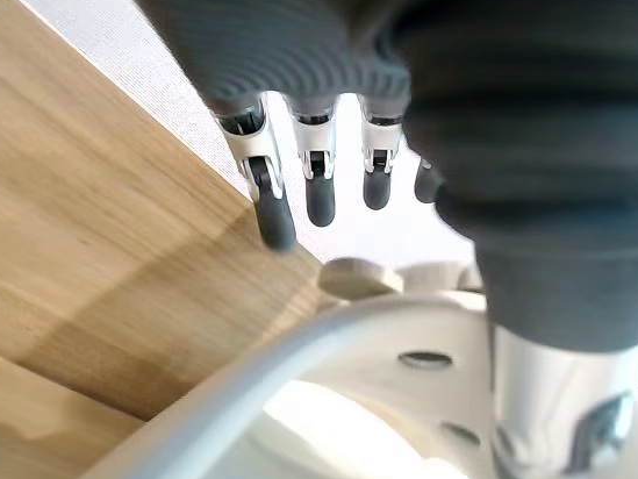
If you stretched a string from point <51, 36> straight to point <571, 140>, how long would it be, in cm? Leave out the unit.

8.9

How far from point <626, 45> is point <480, 341>, in cm? Leave out the unit.

5.6

How far into the scene is point <102, 135>, counting from the camera, in cm? Leave out the unit.

7.4

How distant is point <102, 135> from point <165, 223>, in cm? Leave out the unit.

2.0

point <626, 45> vs point <485, 415>, which is further away

point <485, 415>

I need to know which of point <571, 140> and point <51, 36> is farther from the camera.

point <51, 36>

Point <480, 341> is less than 4.3 centimetres from camera, true?

no

